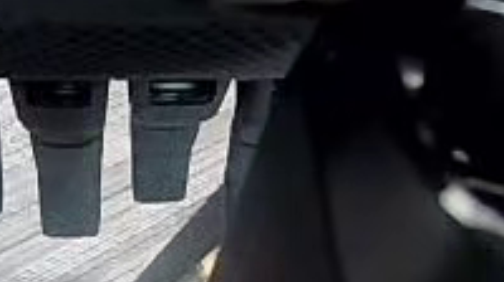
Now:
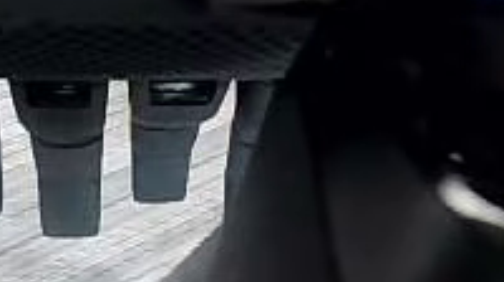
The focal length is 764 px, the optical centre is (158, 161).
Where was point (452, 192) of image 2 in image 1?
on the gripper
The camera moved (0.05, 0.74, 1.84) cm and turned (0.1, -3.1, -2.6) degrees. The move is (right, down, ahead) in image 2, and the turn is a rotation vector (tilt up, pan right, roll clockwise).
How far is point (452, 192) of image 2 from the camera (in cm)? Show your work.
Match in image 1: it moves with the camera, so can't triangulate
Estimated depth ≈ 5.2 cm
